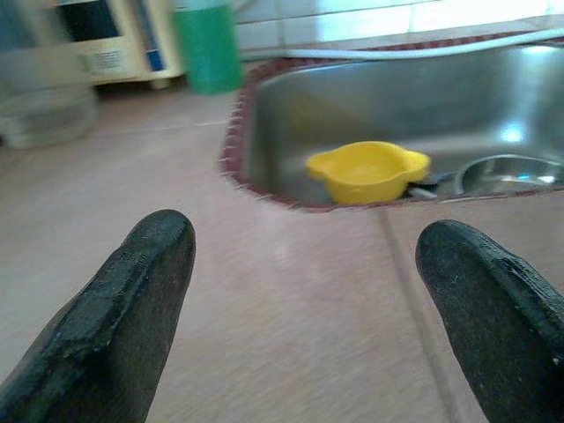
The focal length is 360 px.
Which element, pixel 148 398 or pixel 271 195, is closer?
pixel 148 398

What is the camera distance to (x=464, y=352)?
8.0 cm

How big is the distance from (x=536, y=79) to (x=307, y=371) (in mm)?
498

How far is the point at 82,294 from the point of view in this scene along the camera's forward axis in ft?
0.21

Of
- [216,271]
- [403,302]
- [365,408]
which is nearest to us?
[365,408]

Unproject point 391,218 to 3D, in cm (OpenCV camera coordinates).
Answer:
(5.7, 0.4, 19.1)

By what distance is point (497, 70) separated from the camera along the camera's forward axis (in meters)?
0.45

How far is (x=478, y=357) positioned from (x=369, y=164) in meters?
0.39

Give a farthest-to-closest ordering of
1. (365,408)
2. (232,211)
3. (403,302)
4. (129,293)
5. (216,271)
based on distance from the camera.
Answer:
(232,211)
(216,271)
(403,302)
(365,408)
(129,293)

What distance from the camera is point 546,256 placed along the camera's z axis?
0.16 meters

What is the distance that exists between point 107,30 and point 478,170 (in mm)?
456

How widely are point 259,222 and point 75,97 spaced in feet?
0.82

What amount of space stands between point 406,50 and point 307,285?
40.1 centimetres

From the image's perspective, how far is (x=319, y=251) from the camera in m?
0.18

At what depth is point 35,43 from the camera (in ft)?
0.98

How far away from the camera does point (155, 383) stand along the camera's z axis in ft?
0.25

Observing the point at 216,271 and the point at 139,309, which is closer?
the point at 139,309

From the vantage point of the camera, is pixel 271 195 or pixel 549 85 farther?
pixel 549 85

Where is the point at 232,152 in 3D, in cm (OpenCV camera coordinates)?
(-4.1, -4.4, 27.1)

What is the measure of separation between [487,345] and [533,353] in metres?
0.01

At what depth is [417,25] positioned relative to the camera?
51.0 centimetres

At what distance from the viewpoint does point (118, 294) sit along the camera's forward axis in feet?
0.21

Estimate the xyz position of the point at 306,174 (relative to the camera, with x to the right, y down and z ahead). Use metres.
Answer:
(0.029, -0.050, 0.495)
